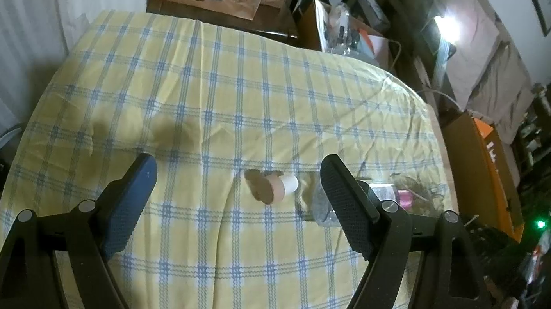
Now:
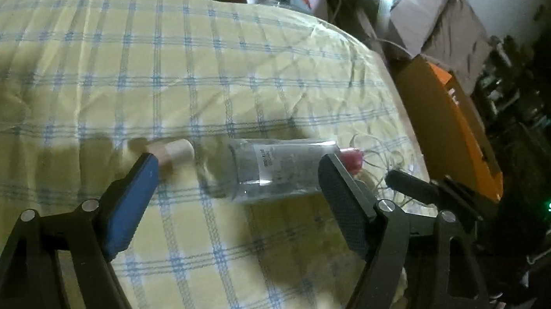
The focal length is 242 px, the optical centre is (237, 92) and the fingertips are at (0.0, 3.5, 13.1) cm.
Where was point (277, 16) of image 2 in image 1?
[355, 70]
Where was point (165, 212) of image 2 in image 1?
[268, 229]
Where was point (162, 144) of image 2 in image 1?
[277, 177]
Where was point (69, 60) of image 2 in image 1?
[190, 94]
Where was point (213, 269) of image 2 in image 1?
[295, 275]
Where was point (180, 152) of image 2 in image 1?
[291, 185]
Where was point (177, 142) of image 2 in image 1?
[288, 177]
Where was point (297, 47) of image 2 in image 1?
[370, 101]
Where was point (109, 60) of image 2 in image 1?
[226, 100]
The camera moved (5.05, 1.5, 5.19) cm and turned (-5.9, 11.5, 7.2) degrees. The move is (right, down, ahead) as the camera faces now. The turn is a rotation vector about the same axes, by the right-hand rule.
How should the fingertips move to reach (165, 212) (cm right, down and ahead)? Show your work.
In image 1: (268, 229)
Lens distortion: too large to triangulate
Depth ≈ 14.1 cm
Right of the camera ≈ -4.8 cm
Down from the camera ≈ 8.0 cm
Offset = (right, down, depth) − fingertips = (-4.8, 8.0, 14.1) − (0.0, 3.5, 13.1) = (-4.8, 4.5, 1.0) cm
Between the fingers? no
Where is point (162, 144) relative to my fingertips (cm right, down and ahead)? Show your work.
In image 1: (277, 177)
Lens distortion: too large to triangulate
Depth ≈ 15.2 cm
Right of the camera ≈ -5.0 cm
Down from the camera ≈ 3.5 cm
Offset = (right, down, depth) − fingertips = (-5.0, 3.5, 15.2) − (0.0, 3.5, 13.1) = (-5.0, 0.0, 2.1) cm
Between the fingers? no
